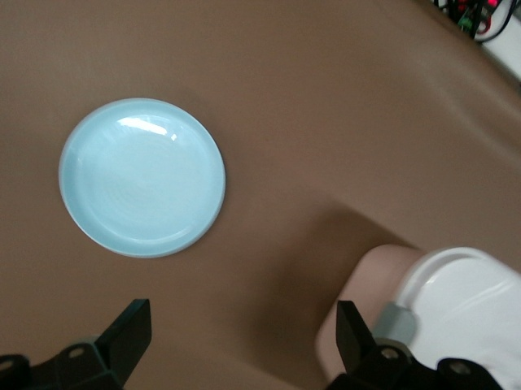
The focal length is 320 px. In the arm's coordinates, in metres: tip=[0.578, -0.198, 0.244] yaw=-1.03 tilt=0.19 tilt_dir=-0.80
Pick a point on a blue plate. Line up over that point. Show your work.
Blue plate: at (143, 174)
Going straight down, the gripper lands at: (219, 238)
Offset right in the image ≈ -0.089 m
Offset up in the image ≈ 0.085 m
Image right, in the arm's axes = (cos(yaw), sin(yaw)) = (cos(-1.03), sin(-1.03)) = (0.515, -0.857)
Image up, in the arm's axes = (-sin(yaw), cos(yaw)) = (0.857, 0.515)
Move = offset right × image right + offset up × image up = -0.089 × (0.515, -0.857) + 0.085 × (0.857, 0.515) = (0.027, 0.120) m
Goal = tip + move = (0.578, -0.198) + (0.027, 0.120) = (0.605, -0.078) m
Length of the move = √(0.027² + 0.120²) = 0.123 m
Already lined up (within 0.02 m)? 0.123 ≥ 0.02, so no
